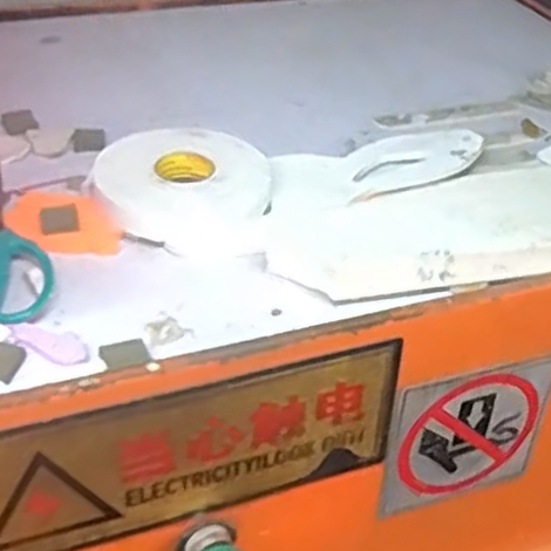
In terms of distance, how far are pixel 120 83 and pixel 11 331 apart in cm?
34.0

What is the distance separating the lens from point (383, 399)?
1.837ft

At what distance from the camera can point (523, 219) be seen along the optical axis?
0.571 m

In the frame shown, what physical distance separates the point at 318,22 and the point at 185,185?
0.378 m

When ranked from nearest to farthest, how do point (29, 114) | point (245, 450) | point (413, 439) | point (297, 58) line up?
point (245, 450) < point (413, 439) < point (29, 114) < point (297, 58)

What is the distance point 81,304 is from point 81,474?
0.337 ft

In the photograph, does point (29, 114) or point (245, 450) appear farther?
point (29, 114)

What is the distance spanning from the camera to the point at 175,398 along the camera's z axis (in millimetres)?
494

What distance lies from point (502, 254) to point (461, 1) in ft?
1.616

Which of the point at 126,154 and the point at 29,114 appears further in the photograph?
the point at 29,114

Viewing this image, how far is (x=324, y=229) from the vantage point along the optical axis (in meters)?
0.589

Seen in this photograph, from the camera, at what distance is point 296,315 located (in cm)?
54.6

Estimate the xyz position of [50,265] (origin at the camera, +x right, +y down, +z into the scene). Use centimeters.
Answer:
(-13.9, -0.6, 56.2)

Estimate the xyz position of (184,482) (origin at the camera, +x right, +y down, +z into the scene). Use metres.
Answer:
(-0.054, 0.124, 0.537)

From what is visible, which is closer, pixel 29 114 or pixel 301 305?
pixel 301 305

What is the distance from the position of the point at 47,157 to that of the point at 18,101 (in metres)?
0.085

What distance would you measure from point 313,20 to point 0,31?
30.7 centimetres

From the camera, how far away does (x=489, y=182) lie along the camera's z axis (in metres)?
0.618

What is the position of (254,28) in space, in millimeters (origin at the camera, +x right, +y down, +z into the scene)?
(-20, -249, 903)

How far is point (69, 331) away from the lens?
1.713 ft

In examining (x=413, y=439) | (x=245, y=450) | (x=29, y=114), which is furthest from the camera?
(x=29, y=114)

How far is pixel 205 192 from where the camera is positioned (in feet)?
2.012

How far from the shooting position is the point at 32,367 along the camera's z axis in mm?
496
